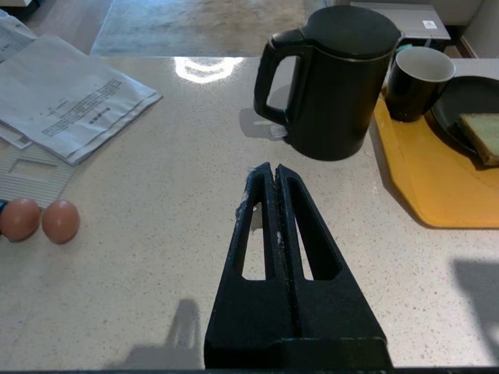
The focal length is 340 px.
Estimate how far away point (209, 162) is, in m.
0.551
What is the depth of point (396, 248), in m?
0.458
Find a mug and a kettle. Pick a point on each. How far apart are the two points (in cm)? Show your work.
Mug: at (422, 68), depth ≈ 56.2 cm
Kettle: at (344, 44), depth ≈ 41.1 cm
Gap in the image plane ≈ 18.1 cm
Depth gap = 56.2 − 41.1 = 15.1 cm
Total distance = √(gap in the image plane² + depth gap²) = √(18.1² + 15.1²) = 23.6 cm
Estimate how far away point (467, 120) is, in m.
0.558
